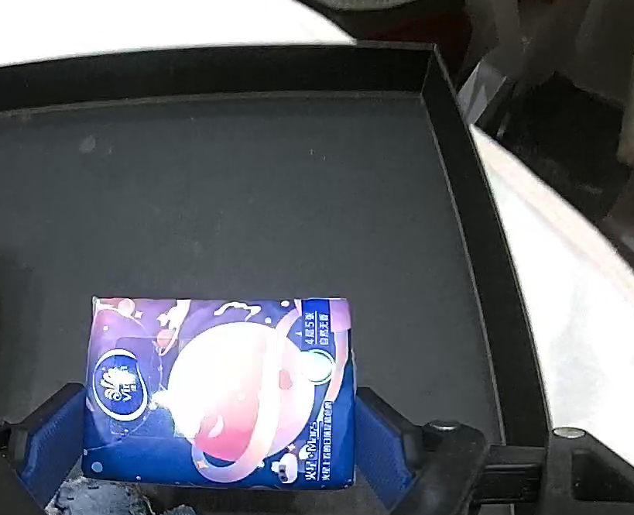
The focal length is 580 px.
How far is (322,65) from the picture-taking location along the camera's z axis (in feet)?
0.966

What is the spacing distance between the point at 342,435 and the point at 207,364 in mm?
34

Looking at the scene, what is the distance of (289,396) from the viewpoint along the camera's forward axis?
0.413ft

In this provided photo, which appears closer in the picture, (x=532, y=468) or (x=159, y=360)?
(x=532, y=468)

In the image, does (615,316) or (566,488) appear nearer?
(566,488)

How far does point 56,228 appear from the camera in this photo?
9.77 inches

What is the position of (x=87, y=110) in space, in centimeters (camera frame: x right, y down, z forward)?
(-12.4, -8.2, 29.0)

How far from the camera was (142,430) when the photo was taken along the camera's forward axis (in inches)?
4.72

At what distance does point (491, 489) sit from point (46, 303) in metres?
0.201

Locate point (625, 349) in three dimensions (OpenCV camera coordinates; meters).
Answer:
(0.144, 0.041, 0.236)

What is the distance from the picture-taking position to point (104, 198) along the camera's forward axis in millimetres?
259

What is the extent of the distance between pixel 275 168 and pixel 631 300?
0.614 feet

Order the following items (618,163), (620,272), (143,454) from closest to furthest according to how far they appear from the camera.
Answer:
(143,454) < (620,272) < (618,163)

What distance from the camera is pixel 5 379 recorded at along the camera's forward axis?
0.673ft

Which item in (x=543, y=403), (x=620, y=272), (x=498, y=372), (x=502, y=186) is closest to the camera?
(x=543, y=403)

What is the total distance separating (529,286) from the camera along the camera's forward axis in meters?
0.251

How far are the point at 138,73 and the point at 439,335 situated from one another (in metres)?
0.199

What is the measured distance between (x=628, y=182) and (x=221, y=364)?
1.937ft

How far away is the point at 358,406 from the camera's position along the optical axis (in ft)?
0.411

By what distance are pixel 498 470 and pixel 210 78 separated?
10.05 inches

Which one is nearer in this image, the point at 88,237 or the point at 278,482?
the point at 278,482

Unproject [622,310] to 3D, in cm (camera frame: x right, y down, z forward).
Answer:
(14.7, 2.4, 24.7)

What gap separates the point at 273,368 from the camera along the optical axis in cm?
12.8
